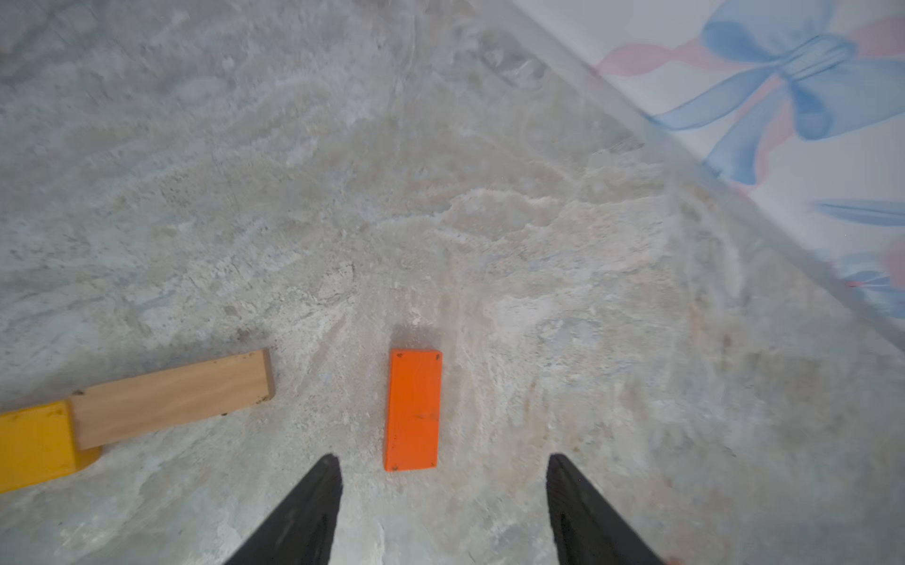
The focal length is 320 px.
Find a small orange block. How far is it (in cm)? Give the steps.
Position in the image: (414, 408)
Endpoints: (387, 409), (440, 412)
Apparent span = √((440 - 387)² + (412 - 409)²) = 53 px
Actual span ≈ 2.9 cm
Distance from the camera = focal length × actual span / apparent span = 320 × 2.9 / 53 = 17.5 cm
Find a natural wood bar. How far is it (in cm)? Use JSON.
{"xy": [171, 399], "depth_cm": 14.3}
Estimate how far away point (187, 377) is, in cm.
14.5
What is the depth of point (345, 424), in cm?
17.7
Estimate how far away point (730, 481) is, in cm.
26.6
